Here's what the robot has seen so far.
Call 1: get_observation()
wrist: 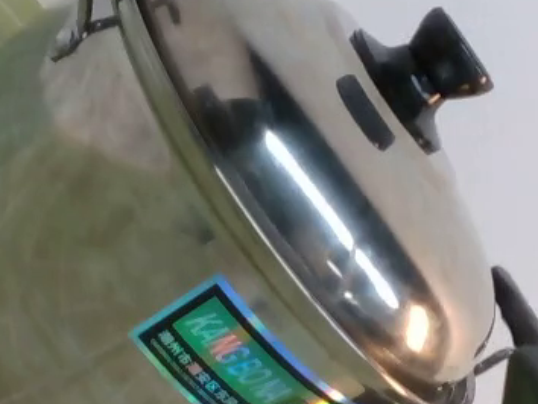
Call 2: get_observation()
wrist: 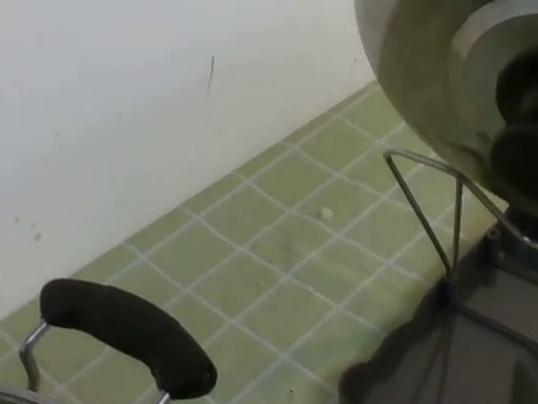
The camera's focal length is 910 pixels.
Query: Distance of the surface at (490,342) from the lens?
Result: 53.8 centimetres
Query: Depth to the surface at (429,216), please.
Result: 62.7 centimetres
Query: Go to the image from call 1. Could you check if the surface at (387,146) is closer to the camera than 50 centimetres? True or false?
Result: true
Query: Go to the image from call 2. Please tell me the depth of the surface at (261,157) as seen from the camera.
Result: 69.7 centimetres
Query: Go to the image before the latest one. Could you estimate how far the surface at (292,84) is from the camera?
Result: 30.5 centimetres
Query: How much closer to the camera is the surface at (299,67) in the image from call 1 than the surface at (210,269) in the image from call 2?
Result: 28.9 centimetres
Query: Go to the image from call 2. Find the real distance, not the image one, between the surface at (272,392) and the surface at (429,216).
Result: 17.9 centimetres
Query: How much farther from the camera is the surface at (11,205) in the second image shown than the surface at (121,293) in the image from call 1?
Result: 24.3 centimetres
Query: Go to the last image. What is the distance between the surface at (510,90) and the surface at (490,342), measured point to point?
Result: 24.8 centimetres
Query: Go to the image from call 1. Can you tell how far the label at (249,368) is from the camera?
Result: 30.1 centimetres
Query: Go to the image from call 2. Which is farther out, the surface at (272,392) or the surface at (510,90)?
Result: the surface at (272,392)
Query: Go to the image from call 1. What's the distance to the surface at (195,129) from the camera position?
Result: 28.1 centimetres
